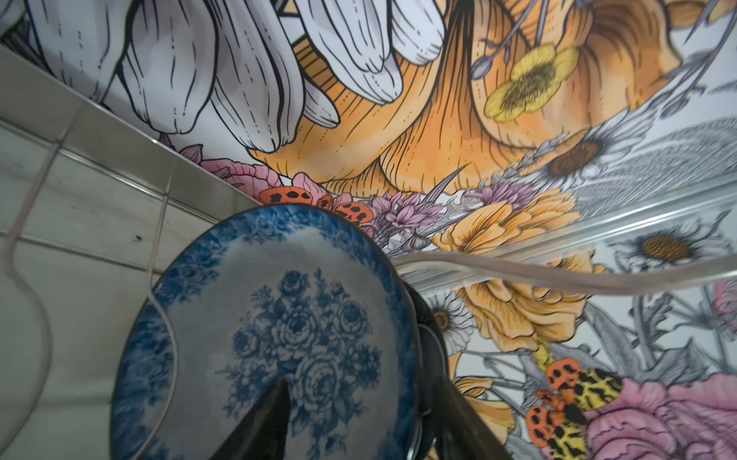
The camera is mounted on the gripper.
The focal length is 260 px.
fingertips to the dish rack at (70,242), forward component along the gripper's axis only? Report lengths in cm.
about 4.5 centimetres
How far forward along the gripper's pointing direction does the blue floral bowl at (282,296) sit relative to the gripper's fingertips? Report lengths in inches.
about 1.5 inches
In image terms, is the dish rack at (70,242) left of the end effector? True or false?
true
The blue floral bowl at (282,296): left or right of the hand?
left
